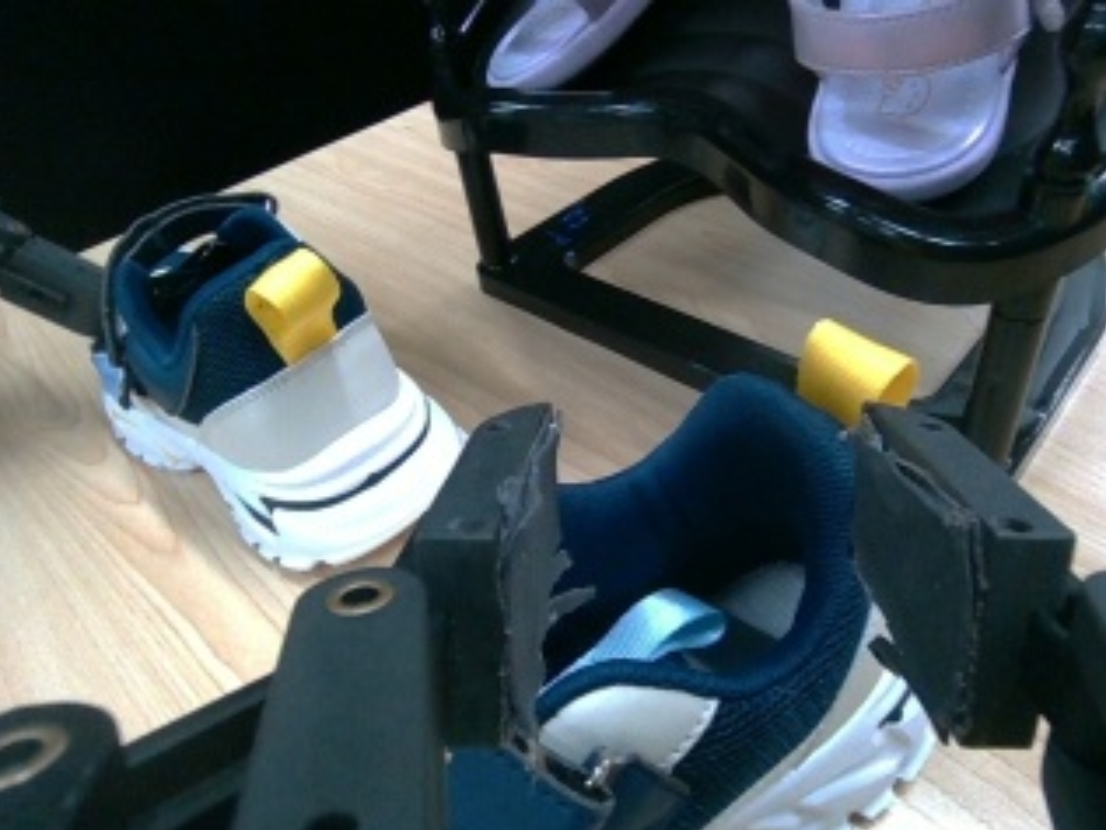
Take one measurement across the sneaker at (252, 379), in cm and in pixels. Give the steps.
Actual size ≈ 13.9 cm
Opposite edges: (121, 243), (398, 531)
Size in pixels = √((398 − 121)² + (531 − 243)²) = 400 px
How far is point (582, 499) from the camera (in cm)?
17.4
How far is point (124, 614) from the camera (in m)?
0.262
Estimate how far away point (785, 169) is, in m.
0.222
